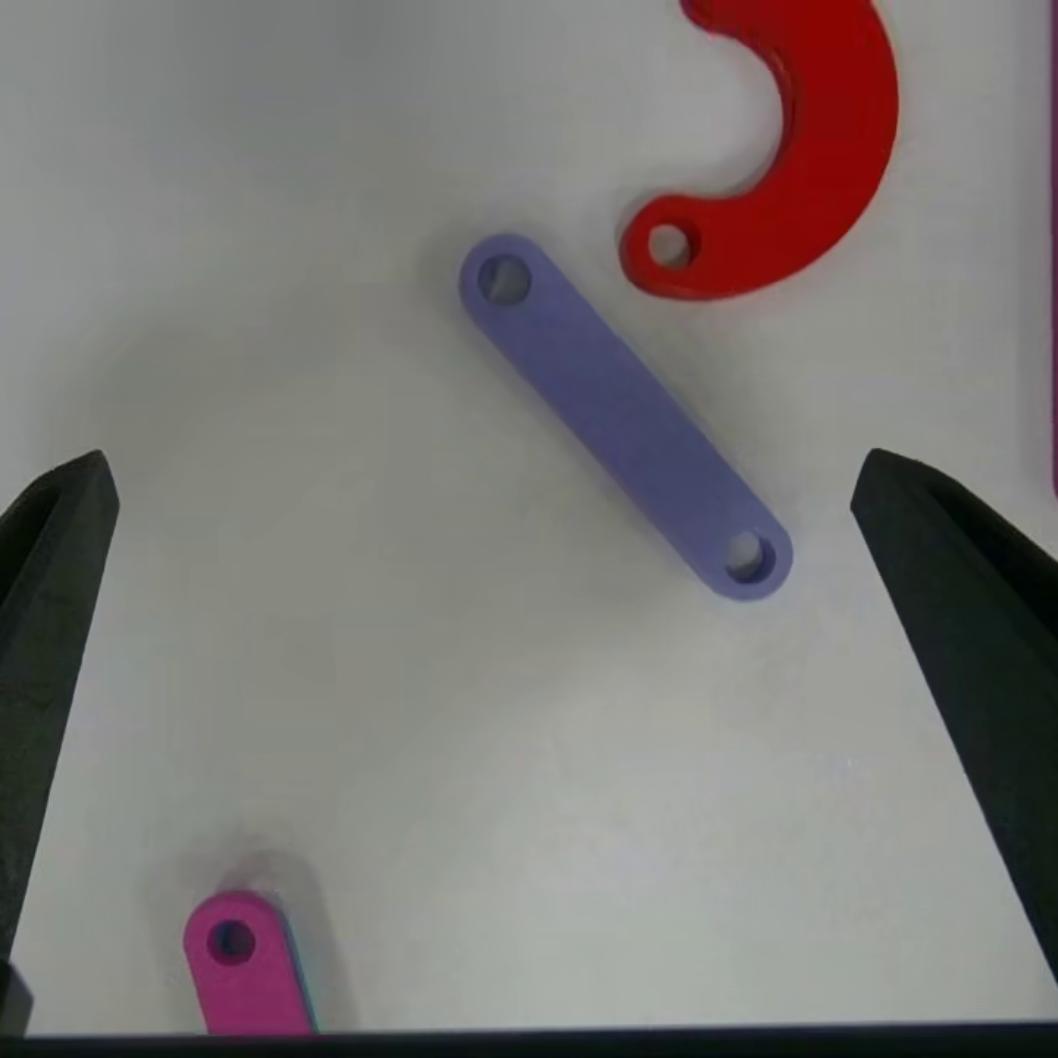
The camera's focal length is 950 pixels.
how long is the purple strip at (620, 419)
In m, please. 0.087 m
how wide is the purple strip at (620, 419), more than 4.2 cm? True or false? False
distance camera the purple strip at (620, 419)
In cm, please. 18.1 cm
